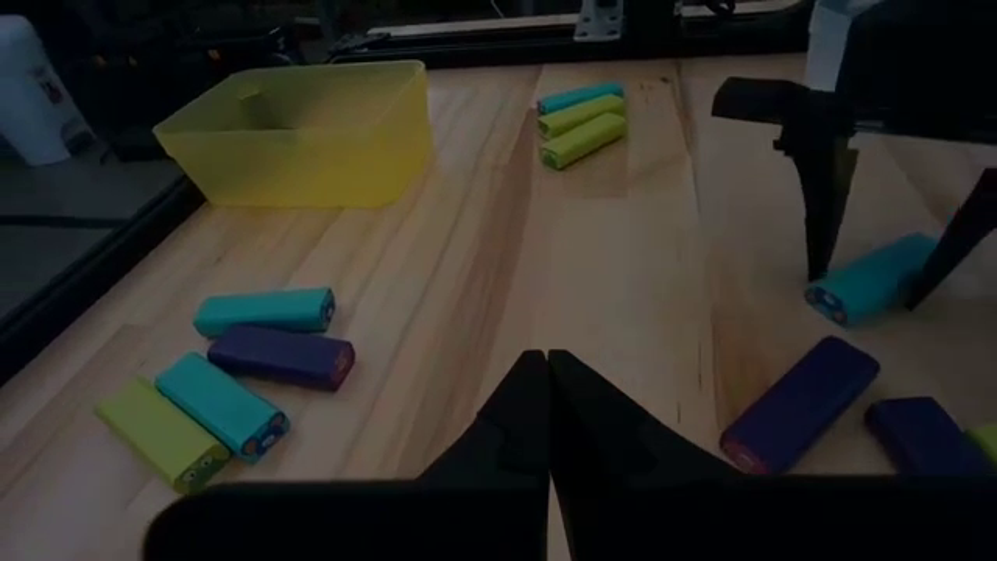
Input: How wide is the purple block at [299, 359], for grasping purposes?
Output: 2.5 centimetres
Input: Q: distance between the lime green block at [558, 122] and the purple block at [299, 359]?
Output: 27.8 centimetres
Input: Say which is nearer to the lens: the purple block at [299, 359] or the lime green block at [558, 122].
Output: the purple block
